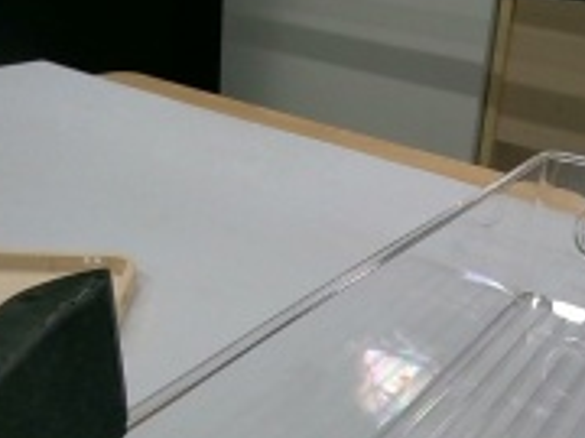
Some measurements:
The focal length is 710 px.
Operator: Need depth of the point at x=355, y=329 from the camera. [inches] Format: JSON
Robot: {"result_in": 8.3}
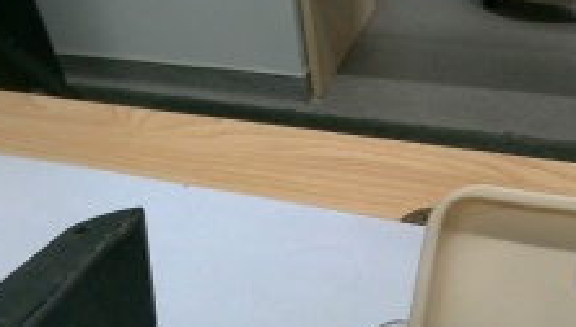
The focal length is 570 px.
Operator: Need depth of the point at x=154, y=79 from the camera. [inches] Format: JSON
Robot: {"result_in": 67.8}
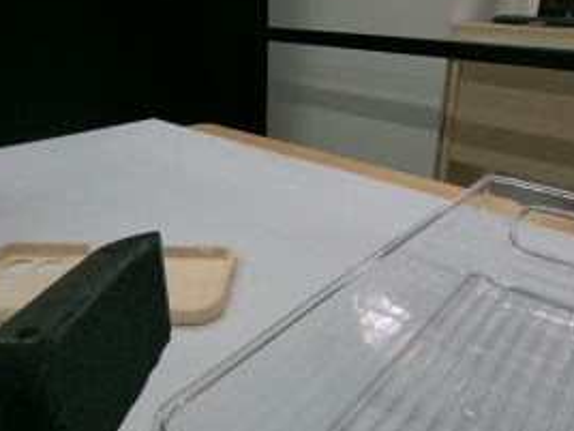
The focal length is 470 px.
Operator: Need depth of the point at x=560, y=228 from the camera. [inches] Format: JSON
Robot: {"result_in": 13.8}
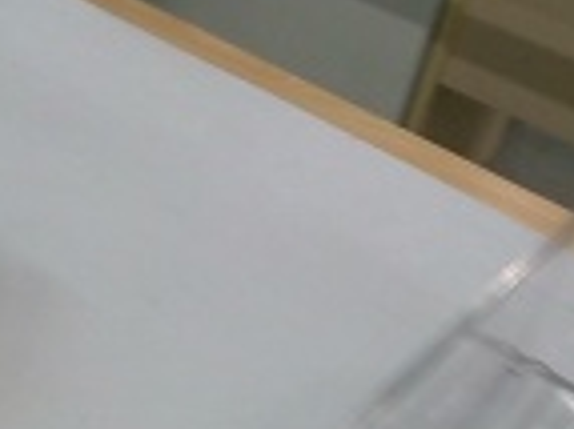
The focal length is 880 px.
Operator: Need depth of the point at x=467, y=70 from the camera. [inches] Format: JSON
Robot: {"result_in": 62.3}
